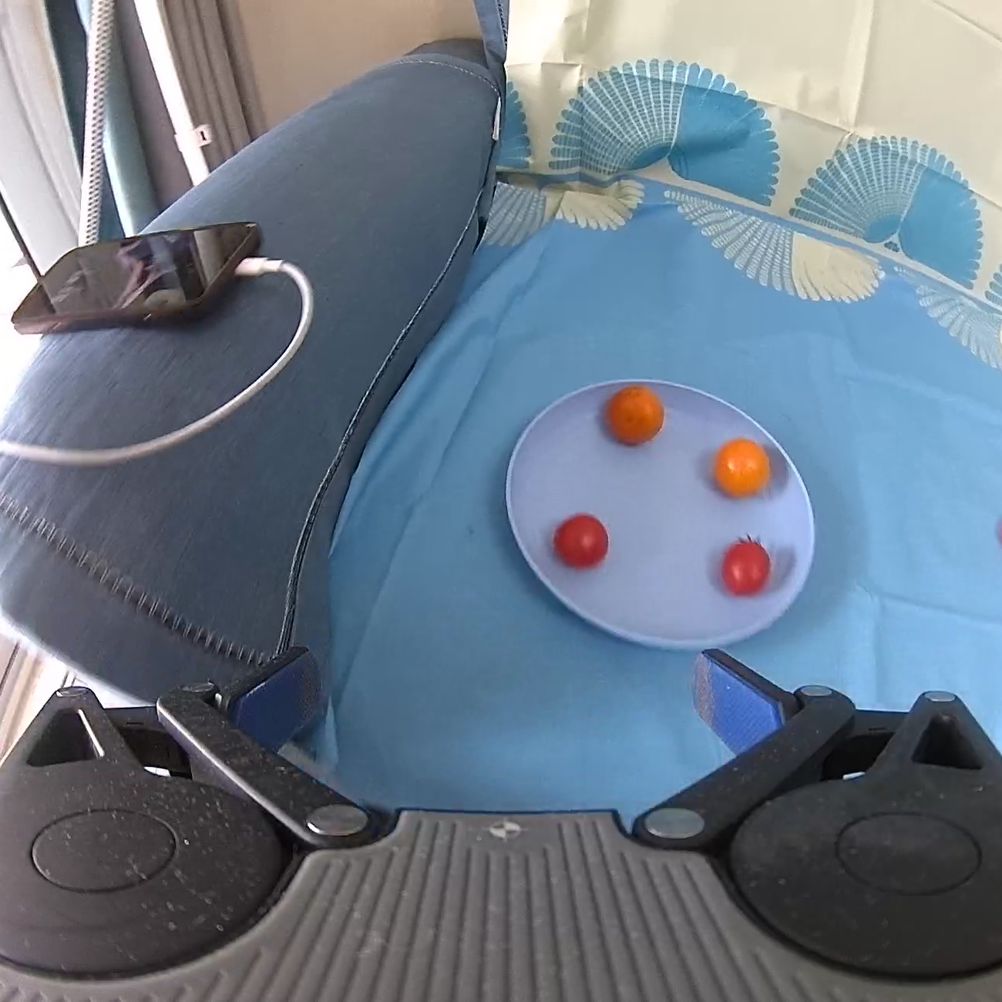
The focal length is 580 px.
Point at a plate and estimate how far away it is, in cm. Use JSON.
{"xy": [656, 590], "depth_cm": 32.5}
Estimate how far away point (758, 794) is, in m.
0.064
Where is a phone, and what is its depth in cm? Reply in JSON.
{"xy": [172, 273], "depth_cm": 23.5}
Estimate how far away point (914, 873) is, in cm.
4.2
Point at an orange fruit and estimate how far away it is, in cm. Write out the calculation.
Position in the image: (634, 408)
Edges: (607, 428), (661, 401)
Size in the image = sqrt((661 - 607)**2 + (428 - 401)**2) = 60 px
Physical size ~ 4.0 cm
Depth = focal length * physical size / size in the image = 580 * 4.0 / 60 = 38.7 cm
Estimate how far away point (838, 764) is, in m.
0.081
